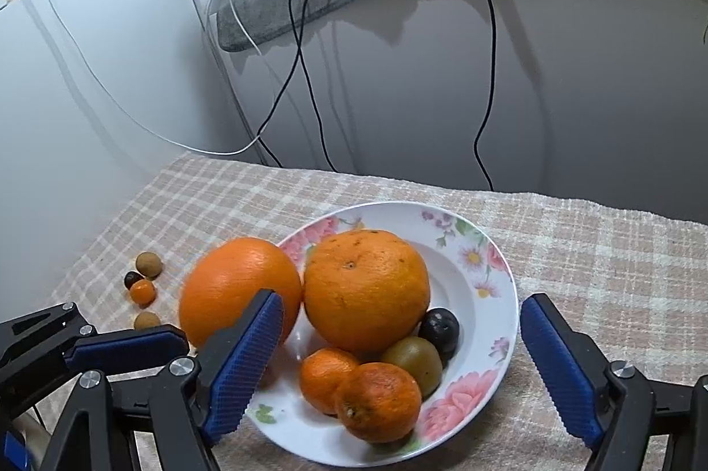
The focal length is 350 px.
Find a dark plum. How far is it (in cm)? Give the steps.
Location: (440, 326)
Edges: (425, 314), (457, 344)
Size in the image = sqrt((457 - 425)^2 + (344 - 314)^2) = 44 px
Real size: about 2.4 cm
Distance from the camera = focal length * real size / size in the image = 350 * 2.4 / 44 = 19.1 cm
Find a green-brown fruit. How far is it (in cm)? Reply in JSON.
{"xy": [415, 363], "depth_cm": 16.1}
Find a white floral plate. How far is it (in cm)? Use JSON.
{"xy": [482, 299], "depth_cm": 19.1}
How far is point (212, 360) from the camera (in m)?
0.074
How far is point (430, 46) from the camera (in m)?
0.382
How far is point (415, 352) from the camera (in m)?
0.164
